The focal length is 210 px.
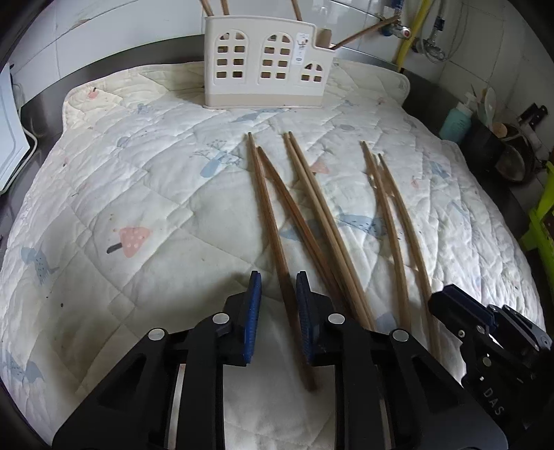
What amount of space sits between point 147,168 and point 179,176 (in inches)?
1.60

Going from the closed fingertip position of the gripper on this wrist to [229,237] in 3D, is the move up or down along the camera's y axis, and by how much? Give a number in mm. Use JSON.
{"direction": "up", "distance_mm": 25}

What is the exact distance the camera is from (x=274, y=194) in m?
0.173

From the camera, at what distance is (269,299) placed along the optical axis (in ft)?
0.397

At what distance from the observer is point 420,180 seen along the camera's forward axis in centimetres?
22.7

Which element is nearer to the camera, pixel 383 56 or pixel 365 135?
pixel 365 135

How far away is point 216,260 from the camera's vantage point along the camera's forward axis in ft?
0.430

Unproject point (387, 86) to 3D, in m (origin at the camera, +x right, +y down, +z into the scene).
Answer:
(0.260, -0.330, 0.384)

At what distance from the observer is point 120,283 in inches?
4.26

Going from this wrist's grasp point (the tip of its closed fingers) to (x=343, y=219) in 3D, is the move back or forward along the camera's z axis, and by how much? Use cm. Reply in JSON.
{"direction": "forward", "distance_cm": 3.6}

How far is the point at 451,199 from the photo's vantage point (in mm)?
214

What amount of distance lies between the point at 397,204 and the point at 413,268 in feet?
0.225

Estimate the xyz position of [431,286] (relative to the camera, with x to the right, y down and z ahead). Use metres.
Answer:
(0.126, 0.052, 0.138)

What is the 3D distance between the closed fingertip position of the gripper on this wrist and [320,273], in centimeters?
2.7

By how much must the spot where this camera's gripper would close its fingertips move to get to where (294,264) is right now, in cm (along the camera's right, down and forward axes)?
(1.0, -0.8, 0.6)

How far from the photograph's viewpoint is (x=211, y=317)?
0.249 feet

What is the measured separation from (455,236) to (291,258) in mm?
187

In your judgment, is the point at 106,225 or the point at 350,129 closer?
the point at 106,225

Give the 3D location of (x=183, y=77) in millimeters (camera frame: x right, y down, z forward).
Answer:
(-167, -254, 279)

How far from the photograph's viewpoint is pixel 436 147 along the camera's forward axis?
1.022ft

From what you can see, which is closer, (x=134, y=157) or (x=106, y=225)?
(x=106, y=225)

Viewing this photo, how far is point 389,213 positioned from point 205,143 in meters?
0.197

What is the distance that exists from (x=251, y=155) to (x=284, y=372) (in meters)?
0.184

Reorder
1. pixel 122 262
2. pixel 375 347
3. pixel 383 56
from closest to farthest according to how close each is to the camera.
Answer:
1. pixel 375 347
2. pixel 122 262
3. pixel 383 56

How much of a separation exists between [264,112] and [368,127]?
16.6cm

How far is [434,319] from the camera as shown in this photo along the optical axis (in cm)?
11.5

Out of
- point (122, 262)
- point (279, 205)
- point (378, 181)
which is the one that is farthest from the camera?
point (378, 181)
